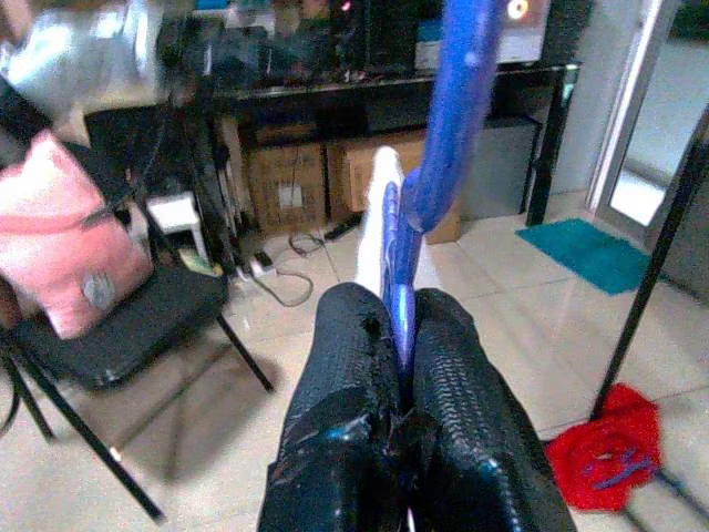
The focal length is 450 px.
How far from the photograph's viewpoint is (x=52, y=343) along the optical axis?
0.92 m

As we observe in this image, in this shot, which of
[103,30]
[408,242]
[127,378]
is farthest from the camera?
[127,378]

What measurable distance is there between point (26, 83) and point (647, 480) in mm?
1146

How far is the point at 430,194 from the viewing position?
68mm

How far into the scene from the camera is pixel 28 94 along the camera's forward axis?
32.7cm

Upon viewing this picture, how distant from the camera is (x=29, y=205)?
871 millimetres

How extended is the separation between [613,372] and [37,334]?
120.8 centimetres

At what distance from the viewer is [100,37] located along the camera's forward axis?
0.32m

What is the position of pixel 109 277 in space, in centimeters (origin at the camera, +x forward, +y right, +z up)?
(95.3, -52.2, -3.1)

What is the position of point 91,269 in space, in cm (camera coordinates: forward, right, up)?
(92.3, -54.3, -1.4)

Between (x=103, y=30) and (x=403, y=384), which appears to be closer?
(x=403, y=384)

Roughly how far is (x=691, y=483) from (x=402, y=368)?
1.14 metres

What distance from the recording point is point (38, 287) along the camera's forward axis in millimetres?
876

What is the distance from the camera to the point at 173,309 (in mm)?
966

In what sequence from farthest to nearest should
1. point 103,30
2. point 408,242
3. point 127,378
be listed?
point 127,378 → point 103,30 → point 408,242

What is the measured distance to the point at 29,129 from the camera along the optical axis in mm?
334

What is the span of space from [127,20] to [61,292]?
747 mm

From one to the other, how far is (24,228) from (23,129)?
0.66m

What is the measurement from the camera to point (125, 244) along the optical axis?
39.21 inches

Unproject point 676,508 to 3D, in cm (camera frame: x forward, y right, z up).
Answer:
(86.2, 63.9, -47.9)

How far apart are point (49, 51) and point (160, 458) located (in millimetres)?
988

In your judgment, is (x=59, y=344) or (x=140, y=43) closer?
(x=140, y=43)
